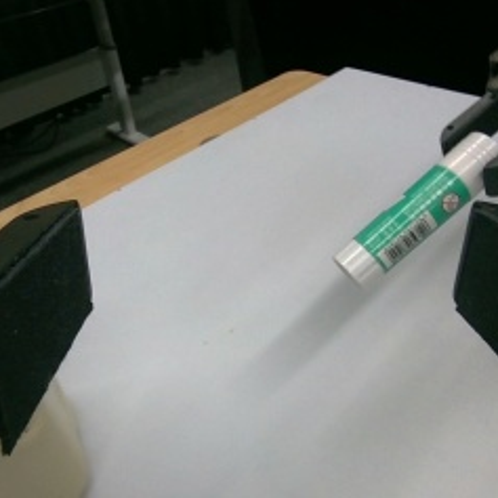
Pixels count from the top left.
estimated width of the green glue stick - 22 millimetres
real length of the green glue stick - 96 millimetres
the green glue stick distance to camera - 219 millimetres
